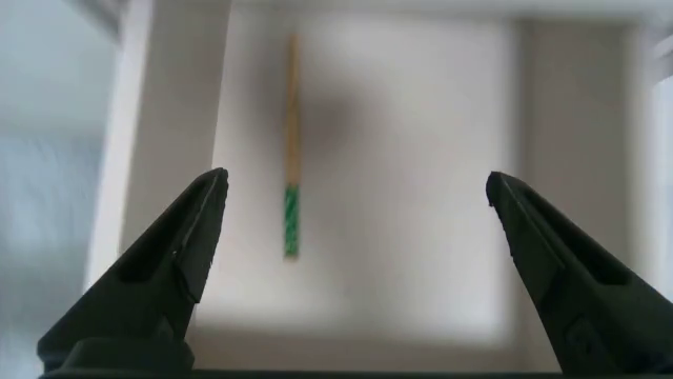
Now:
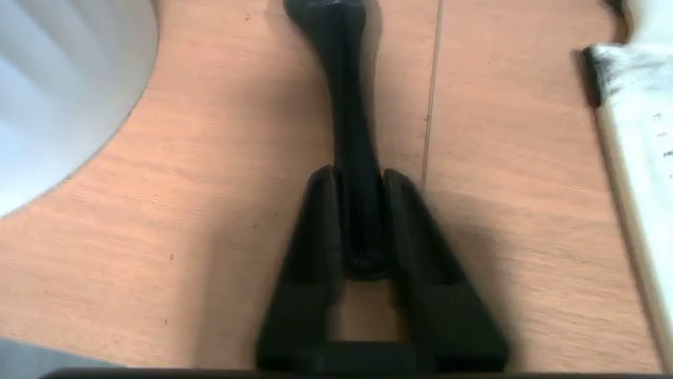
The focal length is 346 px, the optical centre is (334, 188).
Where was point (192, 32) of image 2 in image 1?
out of view
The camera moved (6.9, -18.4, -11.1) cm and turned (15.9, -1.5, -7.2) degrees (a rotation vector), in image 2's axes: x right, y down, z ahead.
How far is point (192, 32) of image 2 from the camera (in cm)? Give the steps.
Same point in image 1: out of view, so can't triangulate
Depth ≈ 17.1 cm
